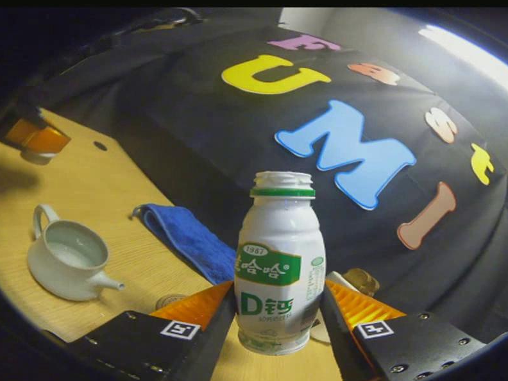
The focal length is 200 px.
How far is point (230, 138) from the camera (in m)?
0.466
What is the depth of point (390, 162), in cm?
44.8
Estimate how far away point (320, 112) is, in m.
0.429
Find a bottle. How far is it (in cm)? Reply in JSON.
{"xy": [279, 254], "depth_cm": 10.1}
